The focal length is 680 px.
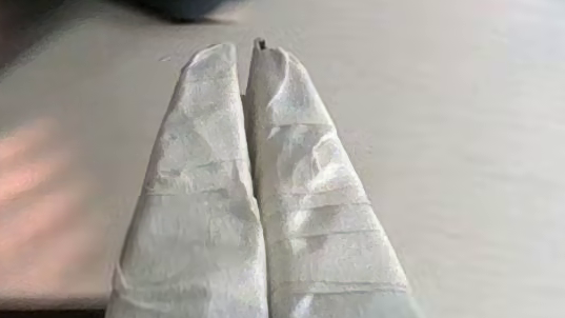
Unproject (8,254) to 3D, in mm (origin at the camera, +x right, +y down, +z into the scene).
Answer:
(-182, 64, 431)

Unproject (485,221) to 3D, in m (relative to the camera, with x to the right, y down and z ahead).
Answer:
(0.129, 0.040, 0.474)

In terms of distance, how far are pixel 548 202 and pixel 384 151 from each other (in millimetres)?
112

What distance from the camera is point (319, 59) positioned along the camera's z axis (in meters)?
0.470

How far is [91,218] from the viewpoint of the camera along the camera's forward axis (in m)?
0.440

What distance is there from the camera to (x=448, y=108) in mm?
478

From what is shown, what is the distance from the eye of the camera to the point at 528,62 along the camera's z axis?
19.19 inches

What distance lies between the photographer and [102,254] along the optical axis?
437 mm

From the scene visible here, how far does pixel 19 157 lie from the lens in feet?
1.439

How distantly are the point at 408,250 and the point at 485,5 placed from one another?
0.177 meters

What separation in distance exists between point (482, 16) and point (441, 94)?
6.3 centimetres

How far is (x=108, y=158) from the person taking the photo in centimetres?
44.5

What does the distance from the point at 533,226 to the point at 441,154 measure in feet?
0.246

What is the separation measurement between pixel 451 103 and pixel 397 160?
0.055 metres

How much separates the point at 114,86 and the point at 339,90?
0.154 m

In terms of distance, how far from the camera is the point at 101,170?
0.443 m

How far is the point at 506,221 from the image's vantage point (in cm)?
47.5

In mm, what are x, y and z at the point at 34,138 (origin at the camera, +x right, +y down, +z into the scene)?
(-170, -13, 441)
